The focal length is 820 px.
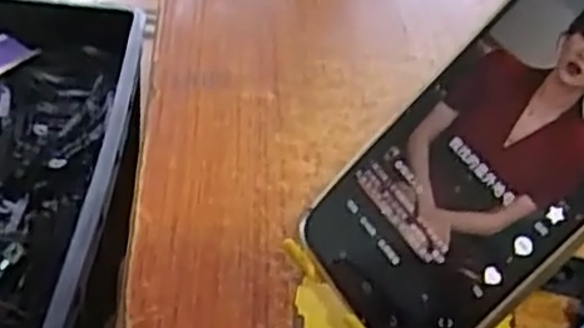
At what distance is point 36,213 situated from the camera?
2.749 ft

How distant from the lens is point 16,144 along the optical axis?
2.967 feet

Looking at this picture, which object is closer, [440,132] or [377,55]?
[440,132]

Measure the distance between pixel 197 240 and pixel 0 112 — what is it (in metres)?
0.648

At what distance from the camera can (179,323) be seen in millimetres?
339

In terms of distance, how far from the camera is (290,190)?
400mm

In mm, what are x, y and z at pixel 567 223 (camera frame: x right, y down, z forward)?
(89, 19, 266)

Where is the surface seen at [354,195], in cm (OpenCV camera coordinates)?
(2.4, 1.2, 31.3)

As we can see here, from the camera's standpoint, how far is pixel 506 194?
282 mm

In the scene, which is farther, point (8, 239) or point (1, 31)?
point (1, 31)

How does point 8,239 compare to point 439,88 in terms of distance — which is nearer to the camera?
point 439,88

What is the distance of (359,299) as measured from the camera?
30.6 centimetres

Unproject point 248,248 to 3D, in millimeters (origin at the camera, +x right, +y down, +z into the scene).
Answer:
(-19, 37, 369)

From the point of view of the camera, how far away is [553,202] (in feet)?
0.893

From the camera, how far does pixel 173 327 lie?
1.103 ft

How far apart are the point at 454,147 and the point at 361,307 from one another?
0.068 meters

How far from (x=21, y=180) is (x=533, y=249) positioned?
0.710 meters

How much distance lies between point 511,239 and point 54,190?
0.672 m

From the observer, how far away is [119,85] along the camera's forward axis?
0.967 meters

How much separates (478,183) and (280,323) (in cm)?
10.4

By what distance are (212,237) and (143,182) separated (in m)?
0.046

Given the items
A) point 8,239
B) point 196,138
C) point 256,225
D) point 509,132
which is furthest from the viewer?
point 8,239

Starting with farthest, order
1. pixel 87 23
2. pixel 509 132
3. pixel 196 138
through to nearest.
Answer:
pixel 87 23
pixel 196 138
pixel 509 132
